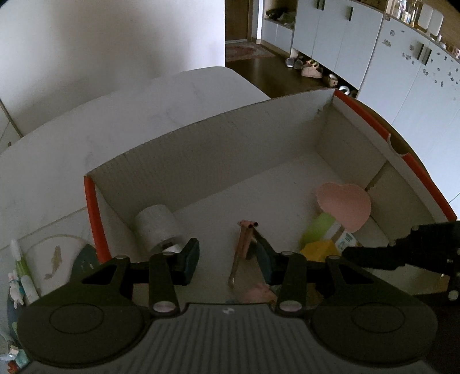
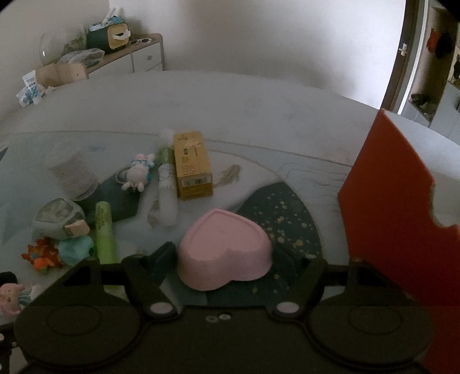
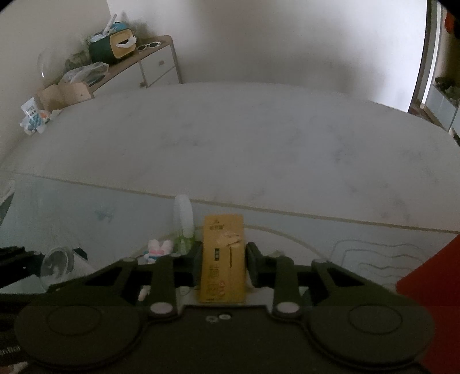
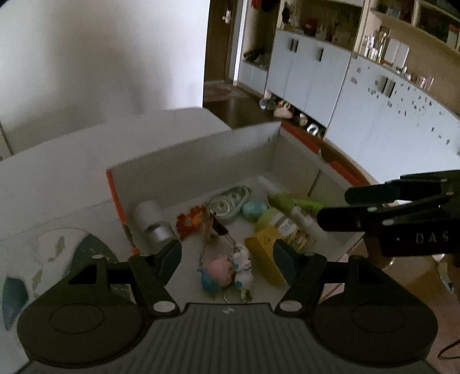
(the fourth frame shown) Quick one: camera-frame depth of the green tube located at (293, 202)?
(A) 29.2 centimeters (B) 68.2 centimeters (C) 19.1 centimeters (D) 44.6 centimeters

(A) 29.2 centimeters

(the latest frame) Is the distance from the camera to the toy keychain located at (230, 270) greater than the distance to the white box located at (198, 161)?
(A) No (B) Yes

(A) No

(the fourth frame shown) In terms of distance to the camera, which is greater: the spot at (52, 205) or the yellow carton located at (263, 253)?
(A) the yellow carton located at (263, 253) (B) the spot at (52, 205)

(B) the spot at (52, 205)

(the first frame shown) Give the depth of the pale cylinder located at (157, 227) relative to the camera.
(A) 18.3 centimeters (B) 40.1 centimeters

(A) 18.3 centimeters

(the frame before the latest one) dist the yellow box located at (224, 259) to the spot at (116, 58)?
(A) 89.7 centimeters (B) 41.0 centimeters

(A) 89.7 centimeters

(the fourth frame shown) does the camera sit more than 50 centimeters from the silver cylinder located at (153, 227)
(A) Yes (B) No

(B) No

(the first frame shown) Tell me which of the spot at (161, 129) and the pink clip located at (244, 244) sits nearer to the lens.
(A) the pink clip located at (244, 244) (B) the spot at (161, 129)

(A) the pink clip located at (244, 244)

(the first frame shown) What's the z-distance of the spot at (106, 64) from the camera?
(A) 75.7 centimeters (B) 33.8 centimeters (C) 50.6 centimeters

(A) 75.7 centimeters

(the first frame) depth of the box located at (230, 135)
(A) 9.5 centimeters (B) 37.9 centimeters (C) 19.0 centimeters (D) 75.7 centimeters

(C) 19.0 centimeters

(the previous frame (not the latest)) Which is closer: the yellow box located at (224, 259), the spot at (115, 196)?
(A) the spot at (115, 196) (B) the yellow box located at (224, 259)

(B) the yellow box located at (224, 259)

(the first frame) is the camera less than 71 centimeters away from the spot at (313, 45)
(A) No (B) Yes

(A) No

